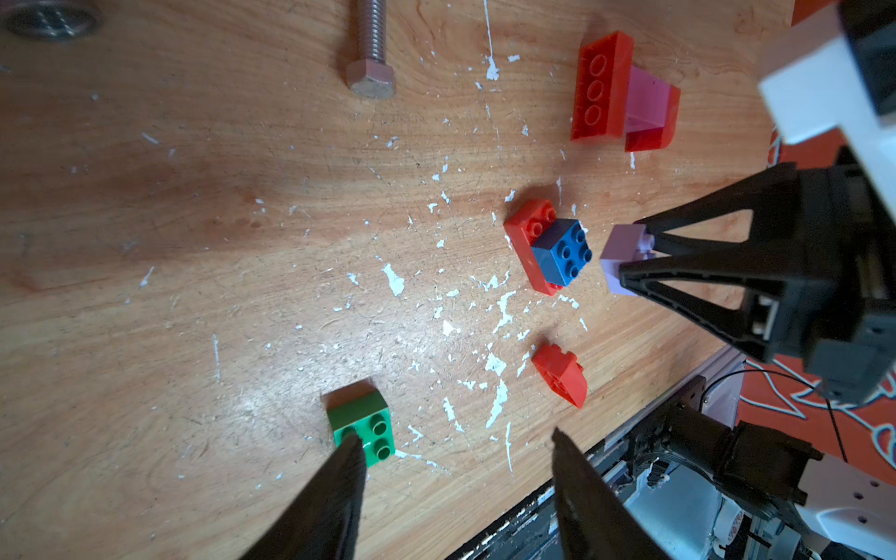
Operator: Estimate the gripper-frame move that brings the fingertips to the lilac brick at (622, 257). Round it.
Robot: right: 11 centimeters / up: 0 centimeters / forward: 12 centimeters
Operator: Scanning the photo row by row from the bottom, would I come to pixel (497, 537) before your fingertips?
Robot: yes
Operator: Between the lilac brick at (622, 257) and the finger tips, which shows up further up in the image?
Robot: the lilac brick at (622, 257)
